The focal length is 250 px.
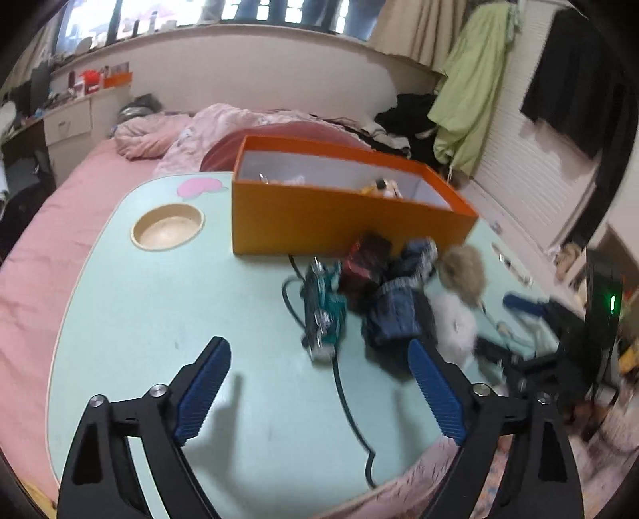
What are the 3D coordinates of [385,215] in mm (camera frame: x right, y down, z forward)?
(60, -52, 214)

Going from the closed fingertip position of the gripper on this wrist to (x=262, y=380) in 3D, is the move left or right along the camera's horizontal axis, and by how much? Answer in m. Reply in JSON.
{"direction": "left", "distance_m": 0.039}

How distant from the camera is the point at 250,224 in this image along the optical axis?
206mm

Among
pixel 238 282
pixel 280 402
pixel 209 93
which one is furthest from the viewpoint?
pixel 209 93

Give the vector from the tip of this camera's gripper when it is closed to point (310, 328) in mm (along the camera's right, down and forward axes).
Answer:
(-7, 6, 47)

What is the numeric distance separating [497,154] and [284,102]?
1166mm

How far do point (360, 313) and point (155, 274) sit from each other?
19.2 centimetres

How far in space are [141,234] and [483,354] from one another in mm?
381

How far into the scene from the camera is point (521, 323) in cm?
25.1

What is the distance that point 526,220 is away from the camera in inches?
31.57

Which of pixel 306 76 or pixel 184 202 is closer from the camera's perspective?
pixel 184 202

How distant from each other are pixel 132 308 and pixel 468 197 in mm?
1409

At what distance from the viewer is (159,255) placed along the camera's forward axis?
0.685 ft

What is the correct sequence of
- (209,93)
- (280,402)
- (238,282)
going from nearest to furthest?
1. (280,402)
2. (238,282)
3. (209,93)

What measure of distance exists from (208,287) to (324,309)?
0.103 m

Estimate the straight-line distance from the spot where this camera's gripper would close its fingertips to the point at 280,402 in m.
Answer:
0.061

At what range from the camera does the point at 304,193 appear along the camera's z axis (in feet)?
0.614

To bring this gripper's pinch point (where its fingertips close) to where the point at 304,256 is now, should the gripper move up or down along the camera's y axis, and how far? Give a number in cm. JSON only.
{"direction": "up", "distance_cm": 5.1}

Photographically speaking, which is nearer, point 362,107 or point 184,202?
point 184,202

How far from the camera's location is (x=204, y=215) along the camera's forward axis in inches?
10.27

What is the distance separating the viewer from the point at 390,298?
0.581 ft

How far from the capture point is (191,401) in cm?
6.9

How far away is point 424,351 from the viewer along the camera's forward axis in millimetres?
96

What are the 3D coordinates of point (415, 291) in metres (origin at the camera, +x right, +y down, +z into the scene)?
(0.071, 0.013, 0.173)

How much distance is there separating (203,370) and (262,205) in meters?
0.142

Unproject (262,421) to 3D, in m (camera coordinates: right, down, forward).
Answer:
(-0.037, 0.097, 0.138)

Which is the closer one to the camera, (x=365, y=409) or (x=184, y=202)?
(x=365, y=409)
